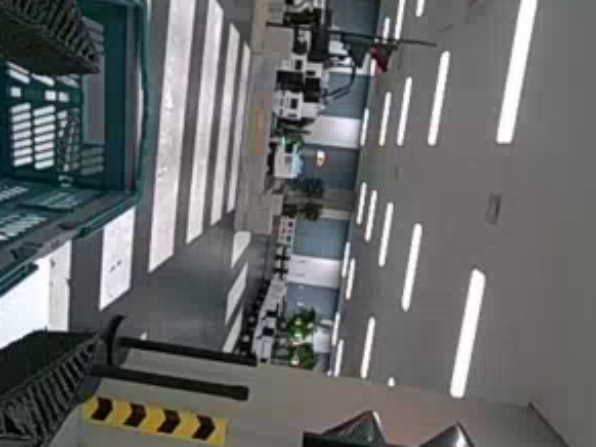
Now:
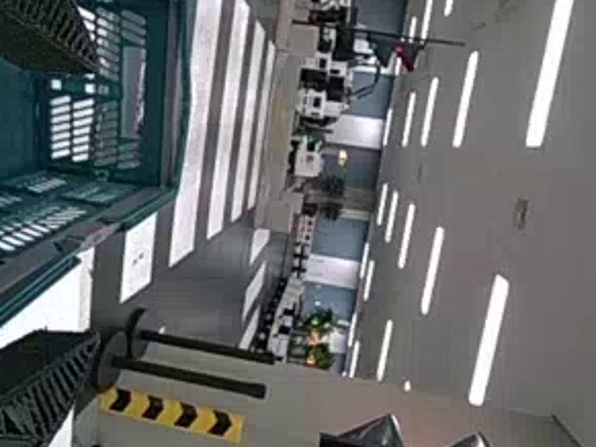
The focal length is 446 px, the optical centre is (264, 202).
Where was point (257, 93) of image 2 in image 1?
[233, 96]
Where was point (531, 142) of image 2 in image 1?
[501, 139]
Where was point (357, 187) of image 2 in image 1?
[336, 187]
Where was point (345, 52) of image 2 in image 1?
[320, 53]
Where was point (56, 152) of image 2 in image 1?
[17, 160]
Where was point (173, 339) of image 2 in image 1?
[154, 345]
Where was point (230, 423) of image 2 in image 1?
[213, 427]
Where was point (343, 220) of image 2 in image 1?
[323, 220]
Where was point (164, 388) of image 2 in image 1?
[147, 395]
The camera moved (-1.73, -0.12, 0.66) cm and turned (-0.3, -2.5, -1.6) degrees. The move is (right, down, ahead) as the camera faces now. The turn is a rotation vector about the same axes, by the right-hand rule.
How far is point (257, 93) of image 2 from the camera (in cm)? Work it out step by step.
Same point in image 1: (233, 96)
Lens distortion: small
Corrected for the turn = (233, 96) rotated by (0.3, 2.5, 1.6) degrees = (255, 93)
Disparity in x = 255 - 257 = -2 px, too small to triangulate
Estimated depth ~ 541.7 cm
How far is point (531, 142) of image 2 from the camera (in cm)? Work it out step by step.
Same point in image 1: (501, 139)
Lens distortion: small
Corrected for the turn = (501, 139) rotated by (0.3, 2.5, 1.6) degrees = (529, 142)
Disparity in x = 529 - 531 = -2 px, too small to triangulate
Estimated depth ~ 371.5 cm
